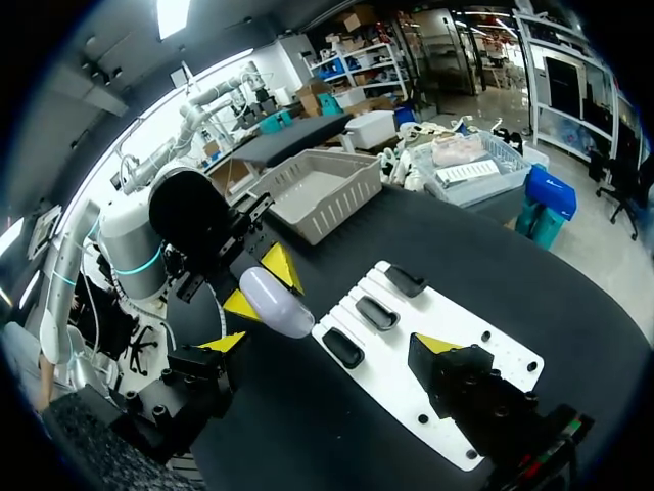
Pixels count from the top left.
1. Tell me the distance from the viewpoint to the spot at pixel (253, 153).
around 143.7 cm
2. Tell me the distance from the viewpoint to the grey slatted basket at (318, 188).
around 60.1 cm
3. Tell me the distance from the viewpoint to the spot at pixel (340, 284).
around 35.0 cm
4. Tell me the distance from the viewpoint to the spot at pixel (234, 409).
around 26.0 cm
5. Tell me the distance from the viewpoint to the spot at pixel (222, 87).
around 83.0 cm
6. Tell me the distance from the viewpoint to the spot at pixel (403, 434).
around 17.4 cm
